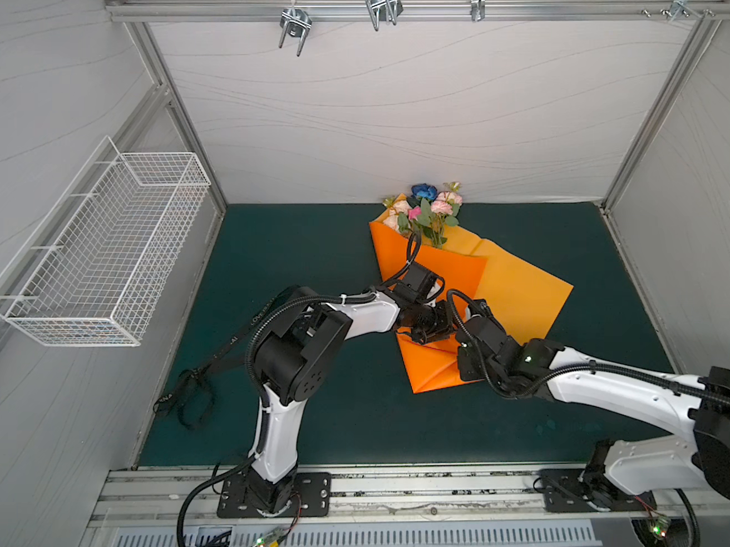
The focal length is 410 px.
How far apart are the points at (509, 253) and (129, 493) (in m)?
0.996
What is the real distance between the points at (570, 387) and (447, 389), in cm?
37.3
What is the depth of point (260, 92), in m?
0.980
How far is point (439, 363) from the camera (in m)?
0.897
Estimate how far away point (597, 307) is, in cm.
101.9
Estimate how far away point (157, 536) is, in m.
0.712
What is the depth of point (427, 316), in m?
0.847
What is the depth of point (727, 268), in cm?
82.1
